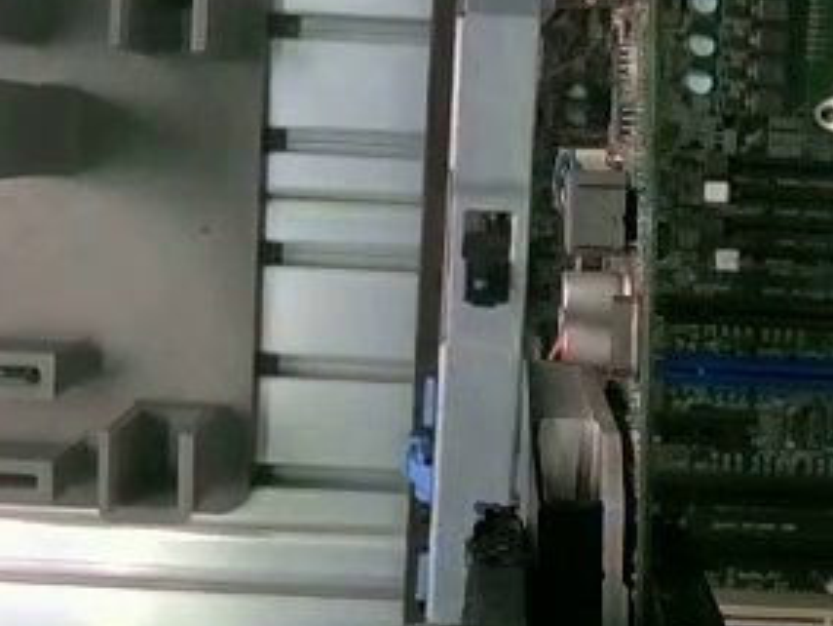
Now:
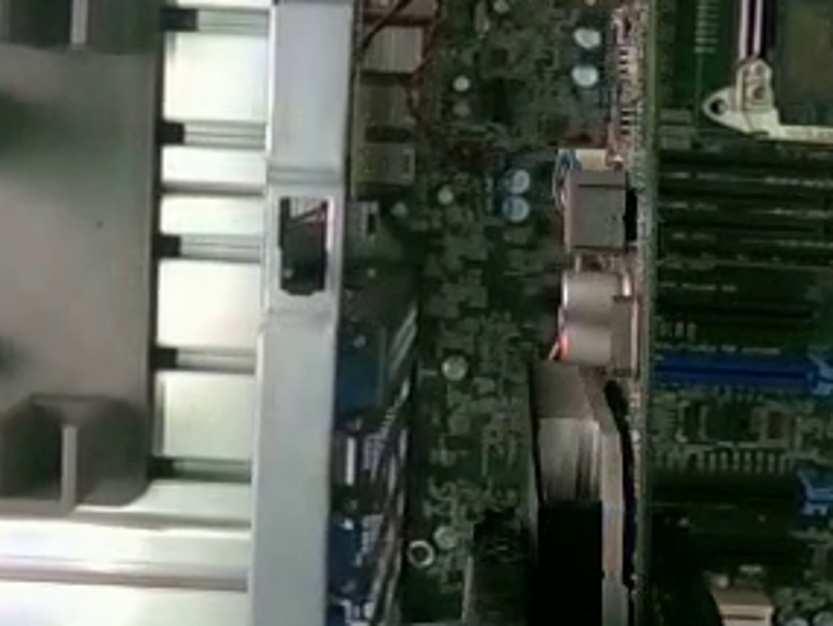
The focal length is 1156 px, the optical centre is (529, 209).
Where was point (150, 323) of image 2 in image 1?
[255, 329]
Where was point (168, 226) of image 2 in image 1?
[272, 233]
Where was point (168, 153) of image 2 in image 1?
[273, 160]
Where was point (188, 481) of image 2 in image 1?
[290, 487]
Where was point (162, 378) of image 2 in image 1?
[265, 385]
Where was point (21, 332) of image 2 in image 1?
[127, 338]
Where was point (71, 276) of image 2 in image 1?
[178, 283]
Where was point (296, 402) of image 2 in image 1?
[479, 412]
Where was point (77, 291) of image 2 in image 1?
[183, 297]
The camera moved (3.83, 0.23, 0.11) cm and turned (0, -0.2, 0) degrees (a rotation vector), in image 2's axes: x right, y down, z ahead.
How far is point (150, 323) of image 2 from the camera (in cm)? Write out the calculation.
Same point in image 1: (255, 329)
Lens distortion: small
With the camera's turn undone = (255, 329) rotated by (0, 0.2, 0) degrees = (259, 329)
Shift in x = 259 − 150 = 109 px
Pixels from centre = 259 − 529 = -270 px
Depth = (focal length × move right − pixels from centre × move ahead) / shift = (1156 × 3.83 − (-270) × 0.11) / 109 = (4427.48 − (-29.7)) / 109 = 4457.18 / 109 = 40.9 cm
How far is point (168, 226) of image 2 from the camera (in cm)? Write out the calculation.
Same point in image 1: (272, 233)
Lens distortion: small
With the camera's turn undone = (272, 233) rotated by (0, 0.2, 0) degrees = (276, 233)
Shift in x = 276 − 168 = 108 px
Pixels from centre = 276 − 529 = -253 px
Depth = (focal length × move right − pixels from centre × move ahead) / shift = (1156 × 3.83 − (-253) × 0.11) / 108 = (4427.48 − (-27.83)) / 108 = 4455.31 / 108 = 41.3 cm
